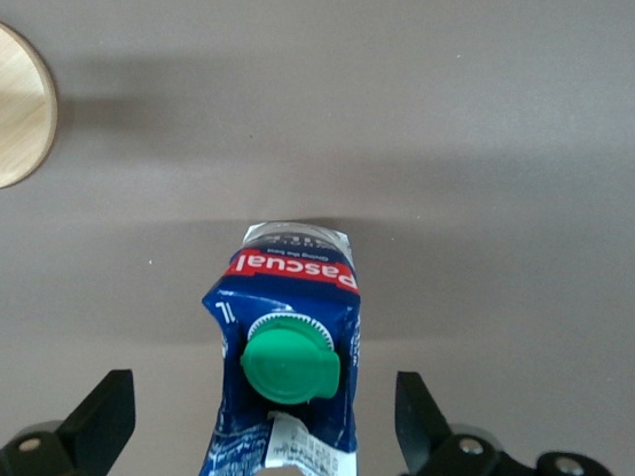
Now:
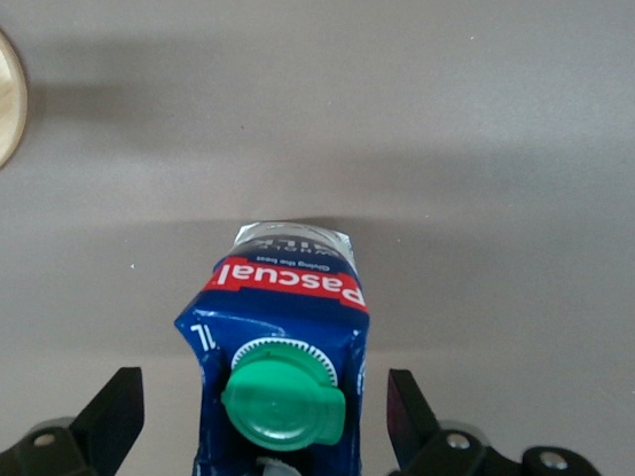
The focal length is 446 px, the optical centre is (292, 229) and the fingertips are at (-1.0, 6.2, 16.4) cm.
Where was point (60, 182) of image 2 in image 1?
[85, 186]
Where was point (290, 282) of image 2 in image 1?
[296, 269]
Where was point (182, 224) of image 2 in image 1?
[196, 224]
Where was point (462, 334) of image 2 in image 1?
[451, 325]
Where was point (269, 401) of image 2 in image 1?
[279, 363]
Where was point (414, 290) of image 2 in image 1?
[407, 284]
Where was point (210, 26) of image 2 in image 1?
[221, 45]
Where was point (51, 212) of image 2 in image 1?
[77, 213]
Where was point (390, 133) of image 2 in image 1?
[384, 141]
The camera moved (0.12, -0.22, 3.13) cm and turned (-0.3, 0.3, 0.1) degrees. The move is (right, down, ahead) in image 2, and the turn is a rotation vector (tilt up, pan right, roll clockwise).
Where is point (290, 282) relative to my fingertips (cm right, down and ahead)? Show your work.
In image 1: (296, 269)
Lens distortion: small
Corrected for the turn = (296, 269) rotated by (0.3, -0.3, -0.1) degrees = (294, 267)
Disparity in y = 267 - 282 = -15 px
Pixels from centre = 267 - 229 = 38 px
Depth = (focal length * move down - pixels from centre * move ahead) / disparity = (446 * (-0.22) - 38 * 3.13) / (-15) = (-98.12 - 118.94) / (-15) = -217.06 / (-15) = 14.5 cm
Right of the camera = (x - centre x) * depth / focal length = (290 - 292) * 14.5 / 446 = -0.1 cm
Down from the camera = (y - centre y) * depth / focal length = (282 - 229) * 14.5 / 446 = 1.7 cm
From the fingertips = (right, down, depth) - fingertips = (-0.1, 1.7, 14.5) - (-1.0, 6.2, 16.4) = (0.9, -4.5, -1.9) cm
Is that point where the fingertips would close? no
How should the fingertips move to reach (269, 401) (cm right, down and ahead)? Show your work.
In image 1: (279, 363)
Lens distortion: small
Corrected for the turn = (279, 363) rotated by (0.3, -0.3, -0.1) degrees = (277, 361)
Disparity in y = 361 - 401 = -40 px
Pixels from centre = 361 - 229 = 132 px
Depth = (focal length * move down - pixels from centre * move ahead) / disparity = (446 * (-0.22) - 132 * 3.13) / (-40) = (-98.12 - 413.16) / (-40) = -511.28 / (-40) = 12.8 cm
Right of the camera = (x - centre x) * depth / focal length = (269 - 292) * 12.8 / 446 = -0.7 cm
Down from the camera = (y - centre y) * depth / focal length = (401 - 229) * 12.8 / 446 = 4.9 cm
From the fingertips = (right, down, depth) - fingertips = (-0.7, 4.9, 12.8) - (-1.0, 6.2, 16.4) = (0.3, -1.3, -3.6) cm
Is that point where the fingertips would close? maybe
